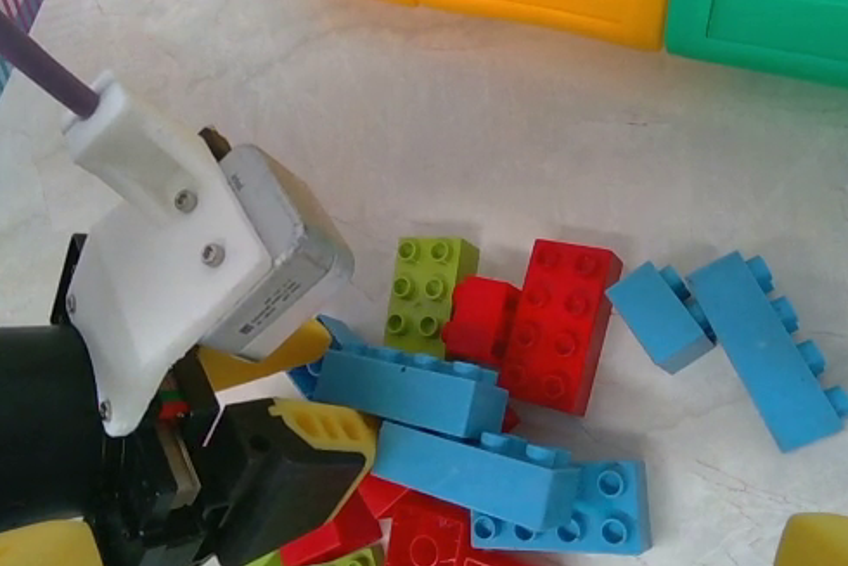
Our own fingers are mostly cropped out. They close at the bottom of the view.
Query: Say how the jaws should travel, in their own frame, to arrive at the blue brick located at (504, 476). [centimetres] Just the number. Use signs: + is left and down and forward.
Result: (-2.3, 7.4, 10.1)
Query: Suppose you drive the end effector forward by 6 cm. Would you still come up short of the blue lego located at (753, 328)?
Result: yep
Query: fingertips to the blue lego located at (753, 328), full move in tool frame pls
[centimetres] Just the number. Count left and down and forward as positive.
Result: (-10.3, 3.2, 12.2)
